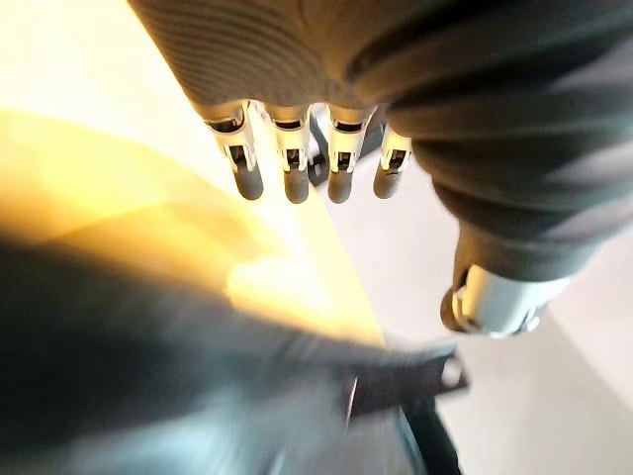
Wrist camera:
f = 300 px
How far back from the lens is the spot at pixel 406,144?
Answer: 115mm
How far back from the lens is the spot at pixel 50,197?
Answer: 74mm
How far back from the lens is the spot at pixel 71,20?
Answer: 98mm
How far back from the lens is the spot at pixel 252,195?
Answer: 136mm
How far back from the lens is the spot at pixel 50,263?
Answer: 67mm
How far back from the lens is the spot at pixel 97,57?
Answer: 104mm
